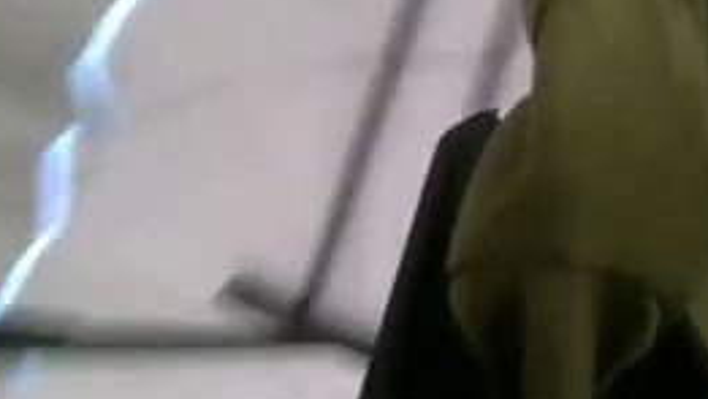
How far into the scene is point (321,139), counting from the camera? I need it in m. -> The depth is 1.2 m.
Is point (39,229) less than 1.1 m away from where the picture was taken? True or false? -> false
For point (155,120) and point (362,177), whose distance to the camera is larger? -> Point (155,120) is further.
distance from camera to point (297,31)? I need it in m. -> The camera is 1.3 m from point (297,31).
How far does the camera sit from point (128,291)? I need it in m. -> Its depth is about 1.3 m.
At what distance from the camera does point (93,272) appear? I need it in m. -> Roughly 1.4 m.
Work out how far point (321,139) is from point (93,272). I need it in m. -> Around 0.4 m.
